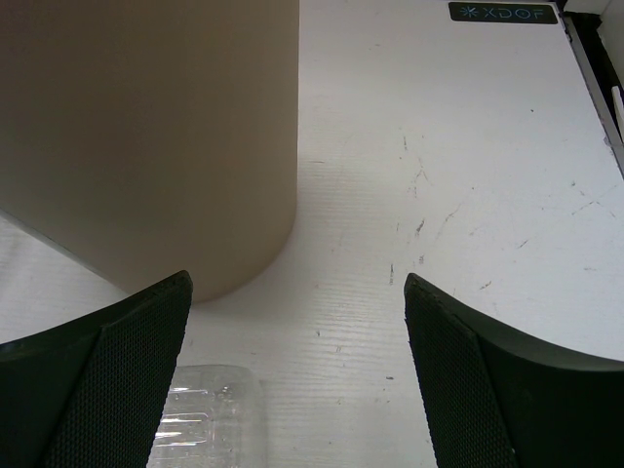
How far does the camera sit from pixel (114, 253) in millimetres? Answer: 174 mm
When you look at this picture and think about how far things are from the camera, which would you say is nearer, pixel (39, 26) or pixel (395, 325)? Answer: Pixel (39, 26)
How far back from the lens is pixel (69, 283) in millimetres? Answer: 264 mm
Depth estimate for pixel (232, 364), please. (Unit: millimetres) Answer: 237 mm
